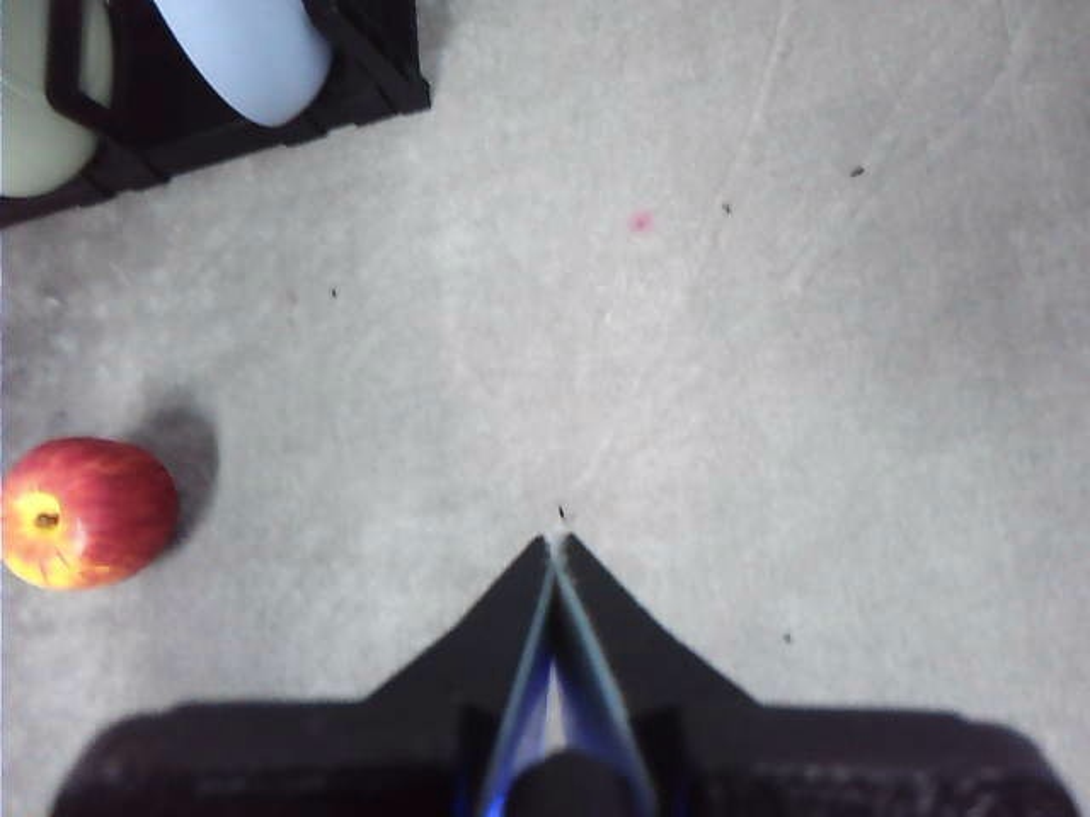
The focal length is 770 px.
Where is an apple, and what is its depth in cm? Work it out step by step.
Location: (86, 513)
Edge pixels: (90, 438), (90, 588)
Apparent size = 588 - 438 = 150 px
Physical size ≈ 6.9 cm
Depth = focal length * physical size / apparent size = 770 * 6.9 / 150 = 35.4 cm
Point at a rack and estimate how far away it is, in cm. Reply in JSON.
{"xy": [360, 87], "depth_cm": 37.1}
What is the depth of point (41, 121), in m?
0.368
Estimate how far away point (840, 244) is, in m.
0.311
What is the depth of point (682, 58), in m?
0.346
